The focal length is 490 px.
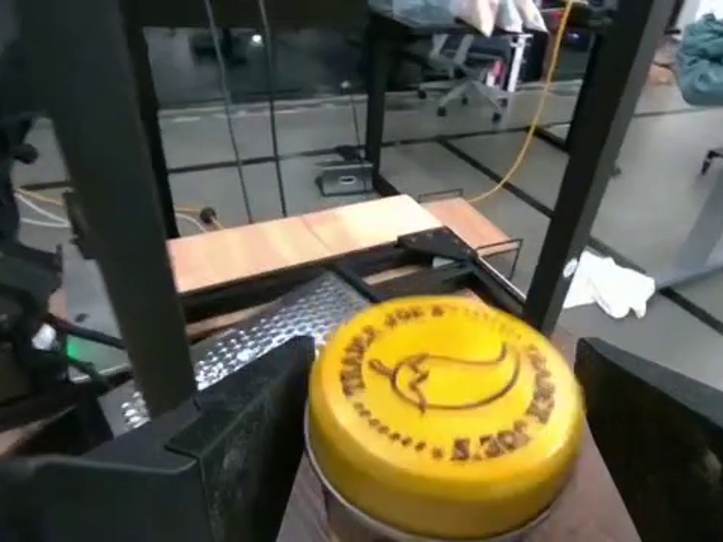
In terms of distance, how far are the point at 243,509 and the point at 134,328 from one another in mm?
75

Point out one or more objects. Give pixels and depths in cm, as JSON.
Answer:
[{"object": "yellow-lidded jar", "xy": [448, 399], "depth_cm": 7.9}]

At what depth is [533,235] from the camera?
2.09 meters

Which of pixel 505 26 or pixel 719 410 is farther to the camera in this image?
pixel 505 26

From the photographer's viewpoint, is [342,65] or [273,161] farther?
[342,65]

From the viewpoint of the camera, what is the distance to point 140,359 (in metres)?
0.14

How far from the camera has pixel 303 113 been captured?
3184mm

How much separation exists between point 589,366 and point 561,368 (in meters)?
0.01

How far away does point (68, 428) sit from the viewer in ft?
0.94

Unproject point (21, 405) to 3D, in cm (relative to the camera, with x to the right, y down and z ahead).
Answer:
(-21.5, 8.6, 32.7)

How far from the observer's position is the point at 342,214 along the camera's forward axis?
1.869 feet

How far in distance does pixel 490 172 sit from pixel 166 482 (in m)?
2.71

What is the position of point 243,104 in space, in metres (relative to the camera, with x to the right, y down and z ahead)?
(-0.750, -1.070, 3.210)

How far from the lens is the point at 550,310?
24.5cm

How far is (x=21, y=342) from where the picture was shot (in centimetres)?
30.9

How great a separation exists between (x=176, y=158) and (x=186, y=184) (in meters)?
0.29

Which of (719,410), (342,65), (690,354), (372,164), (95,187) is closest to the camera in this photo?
(719,410)

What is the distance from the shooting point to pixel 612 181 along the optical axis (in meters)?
2.56
